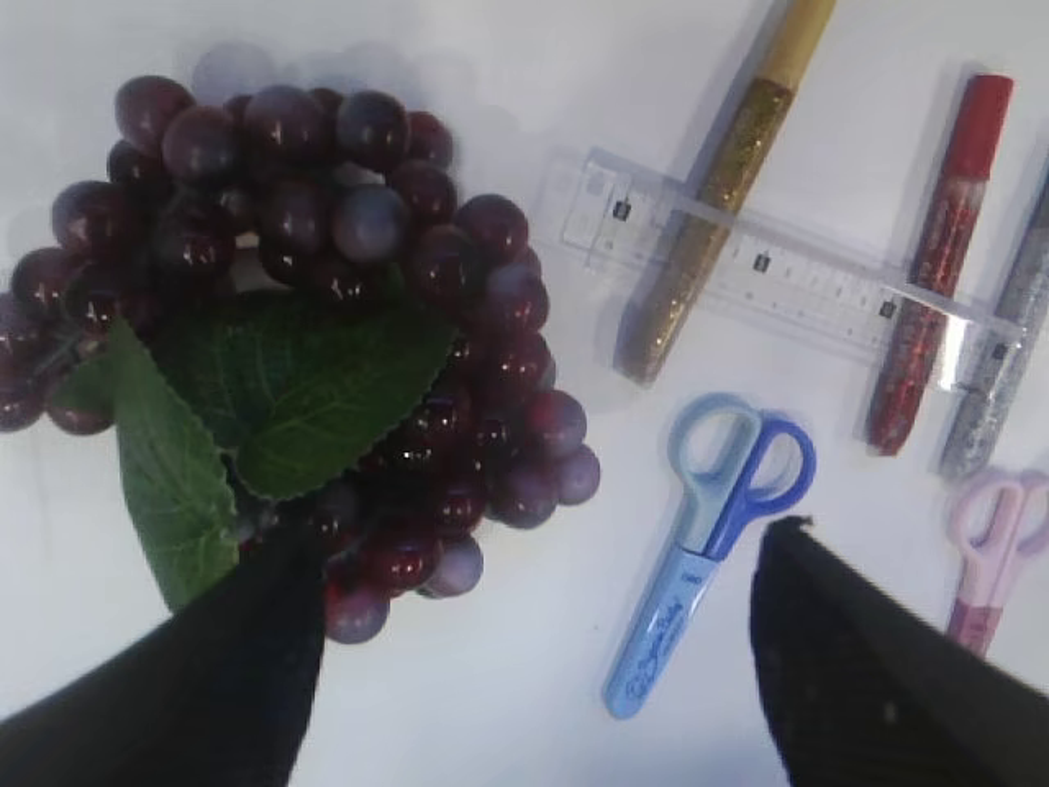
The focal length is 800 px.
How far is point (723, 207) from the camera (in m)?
0.250
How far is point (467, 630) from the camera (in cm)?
27.7
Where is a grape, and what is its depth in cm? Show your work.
Position in the image: (151, 102)
Edges: (127, 140), (168, 79)
Size in the image = sqrt((168 - 127)**2 + (140 - 79)**2) = 73 px
Physical size ~ 1.7 cm
Distance = focal length * physical size / size in the image = 800 * 1.7 / 73 = 18.6 cm
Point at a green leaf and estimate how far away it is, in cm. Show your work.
Position in the image: (384, 359)
Edges: (281, 497), (407, 308)
Size in the image = sqrt((407 - 281)**2 + (497 - 308)**2) = 227 px
Physical size ~ 5.2 cm
Distance = focal length * physical size / size in the image = 800 * 5.2 / 227 = 18.3 cm
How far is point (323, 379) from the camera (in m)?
0.187
